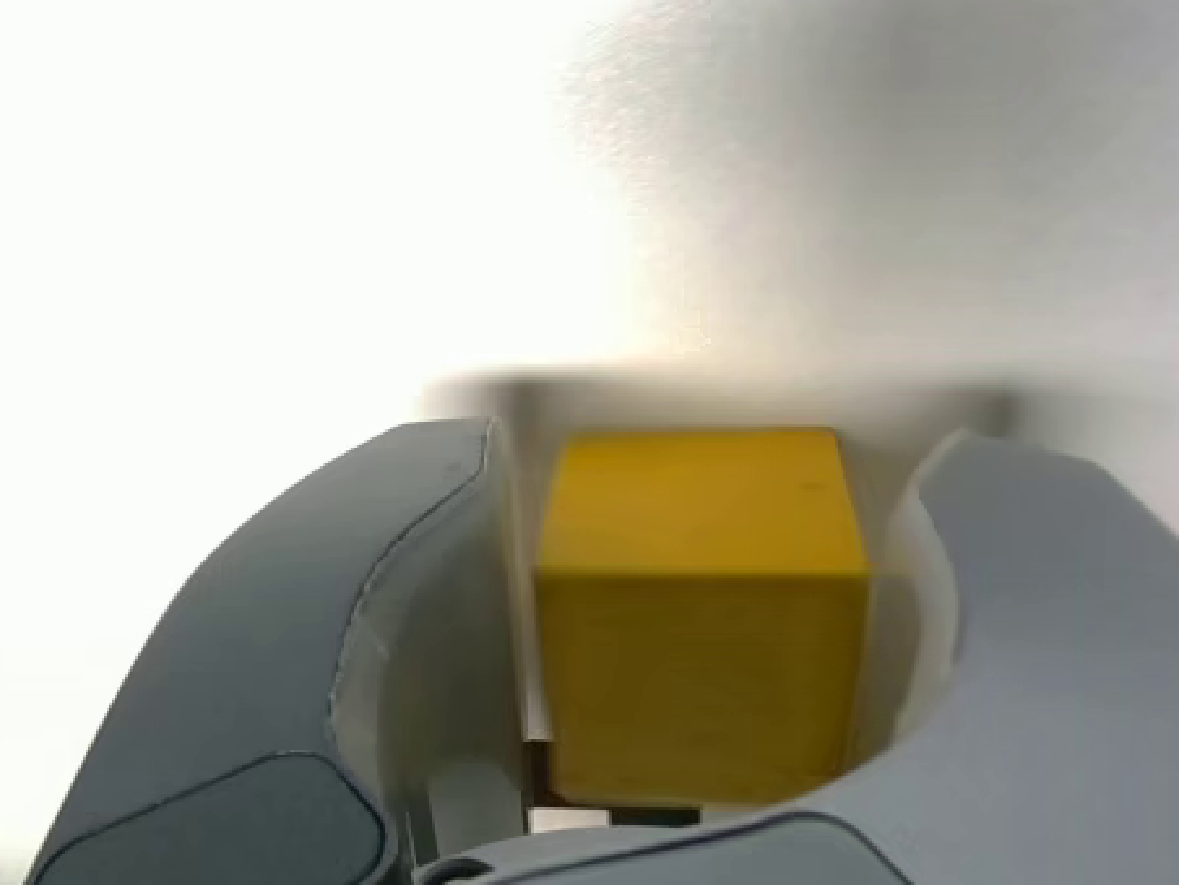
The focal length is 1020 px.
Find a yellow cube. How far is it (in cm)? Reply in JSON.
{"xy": [701, 560], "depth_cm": 12.1}
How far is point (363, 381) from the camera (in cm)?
16.0
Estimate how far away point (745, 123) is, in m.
0.131
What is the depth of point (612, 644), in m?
0.124
